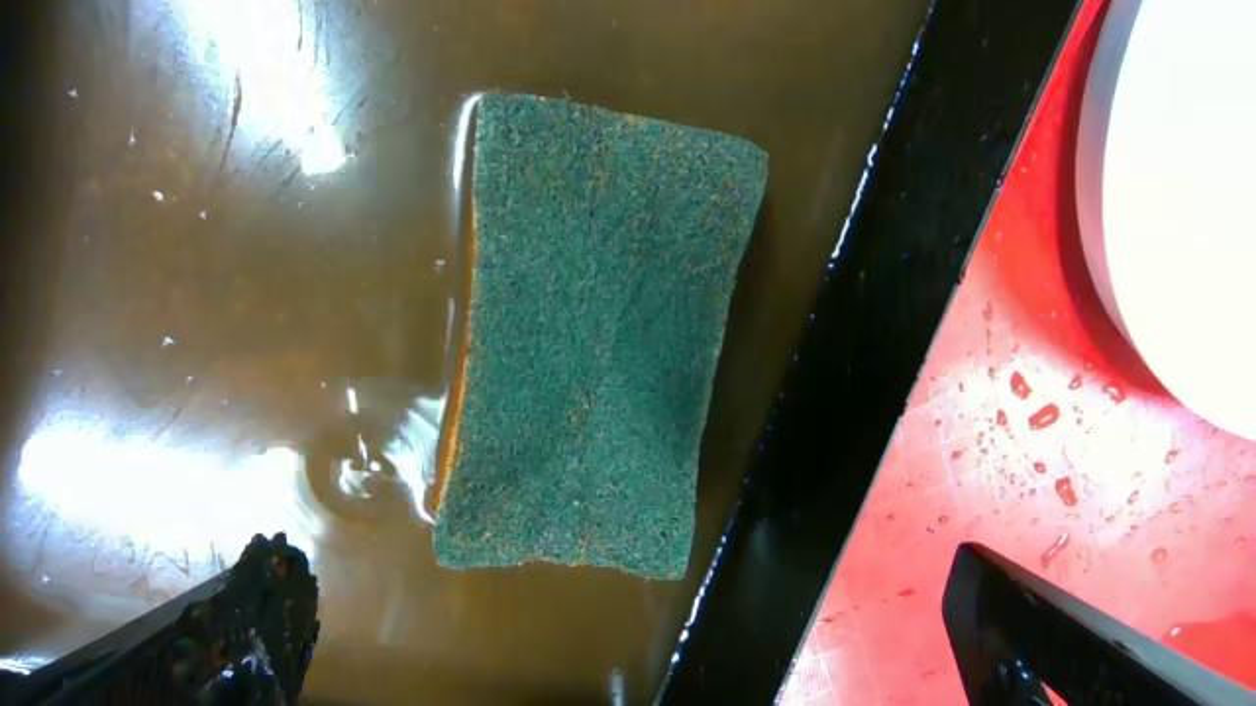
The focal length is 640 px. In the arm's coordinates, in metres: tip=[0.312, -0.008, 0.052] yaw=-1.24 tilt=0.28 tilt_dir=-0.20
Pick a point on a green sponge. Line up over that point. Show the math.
Green sponge: pixel (587, 363)
Going straight down, the gripper lands at: (592, 464)
Gap right in the picture ≈ -0.001 m
Gap up in the picture ≈ 0.022 m
Picture right, in the arm's axes = (cos(yaw), sin(yaw)) = (cos(-1.24), sin(-1.24)) = (0.325, -0.946)
Picture up, in the arm's axes = (-sin(yaw), cos(yaw)) = (0.946, 0.325)
Move = gap right · picture right + gap up · picture up = -0.001 · (0.325, -0.946) + 0.022 · (0.946, 0.325) = (0.020, 0.008) m
Goal = tip + move = (0.312, -0.008) + (0.020, 0.008) = (0.332, 0.000) m
Length of the move = √(0.020² + 0.008²) = 0.022 m
Lined up before moving (within 0.02 m)? 0.022 ≥ 0.02, so no
